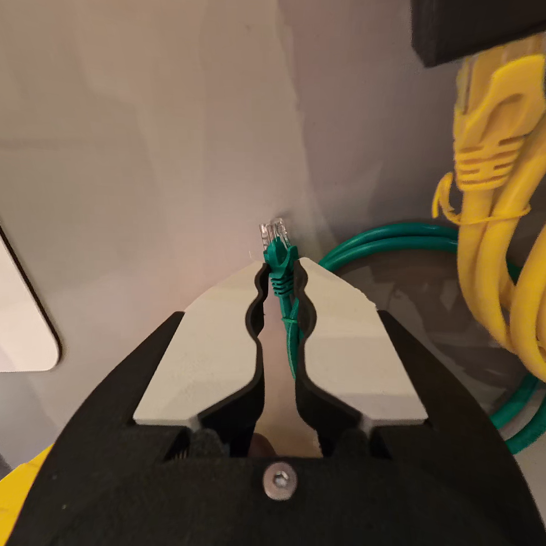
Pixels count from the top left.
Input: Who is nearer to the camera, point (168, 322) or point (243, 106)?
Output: point (168, 322)
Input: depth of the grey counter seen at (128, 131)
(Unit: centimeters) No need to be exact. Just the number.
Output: 15
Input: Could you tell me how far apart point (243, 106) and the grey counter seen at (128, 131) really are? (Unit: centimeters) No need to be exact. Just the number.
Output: 6
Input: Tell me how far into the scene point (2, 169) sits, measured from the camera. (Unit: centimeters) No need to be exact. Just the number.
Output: 18
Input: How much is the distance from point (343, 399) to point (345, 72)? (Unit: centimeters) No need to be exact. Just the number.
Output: 12
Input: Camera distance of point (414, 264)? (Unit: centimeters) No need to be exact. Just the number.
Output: 13
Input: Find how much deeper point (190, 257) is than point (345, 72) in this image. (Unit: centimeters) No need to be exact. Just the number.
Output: 5
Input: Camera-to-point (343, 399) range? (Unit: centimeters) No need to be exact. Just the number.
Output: 6
